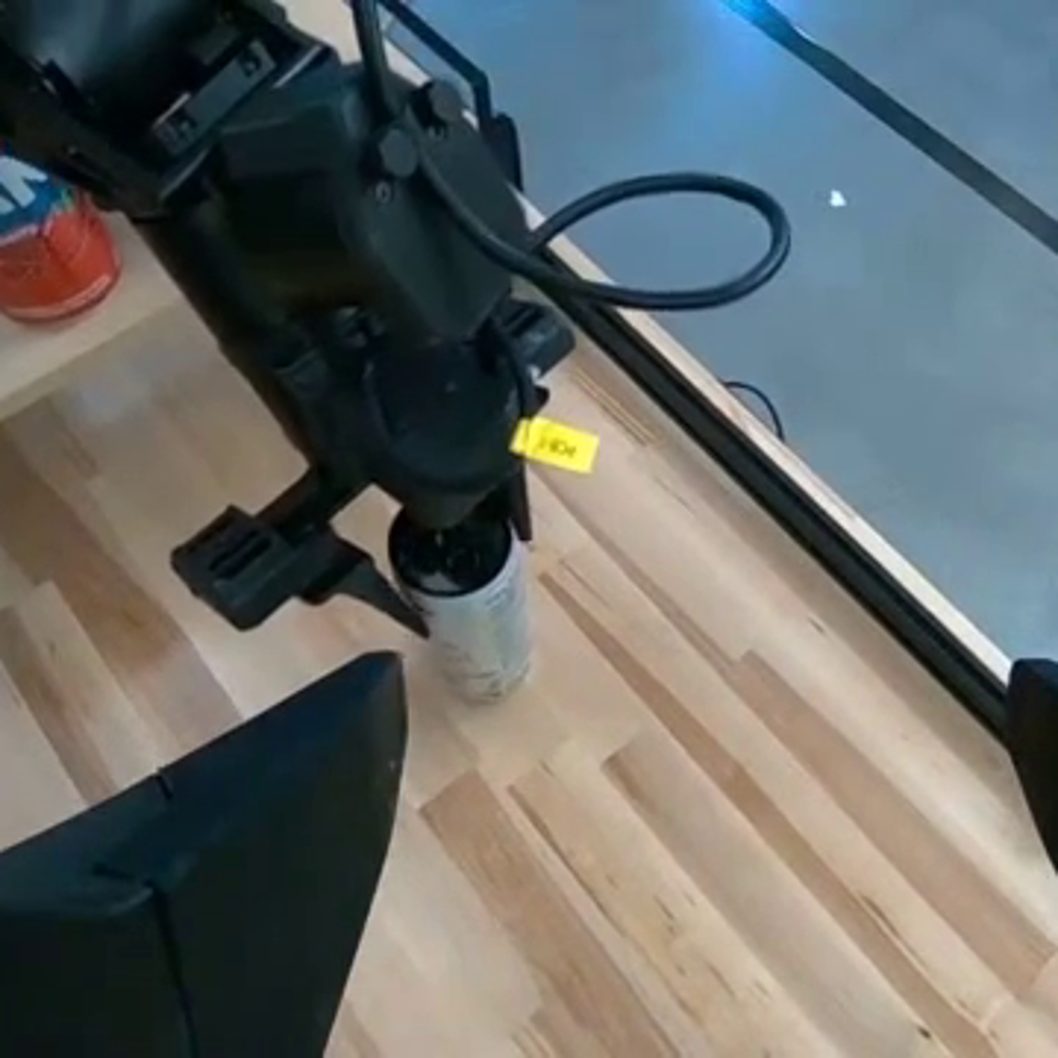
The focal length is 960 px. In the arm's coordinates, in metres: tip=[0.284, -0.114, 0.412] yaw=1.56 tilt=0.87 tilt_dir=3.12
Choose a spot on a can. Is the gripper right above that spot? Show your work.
Can: pixel (13, 221)
Where the gripper would land: (645, 974)
Gap right in the picture ~ -0.283 m
Gap up in the picture ~ 0.278 m
Picture right, in the arm's axes = (cos(yaw), sin(yaw)) = (cos(1.56), sin(1.56)) = (0.011, 1.000)
Picture up, in the arm's axes = (-sin(yaw), cos(yaw)) = (-1.000, 0.011)
Move = gap right * picture right + gap up * picture up = -0.283 * (0.011, 1.000) + 0.278 * (-1.000, 0.011) = (-0.281, -0.280) m
Goal = tip + move = (0.284, -0.114) + (-0.281, -0.280) = (0.003, -0.394) m
Length of the move = sqrt((-0.281)**2 + (-0.280)**2) = 0.397 m
Lined up (within 0.02 m)? 0.397 >= 0.02, so no
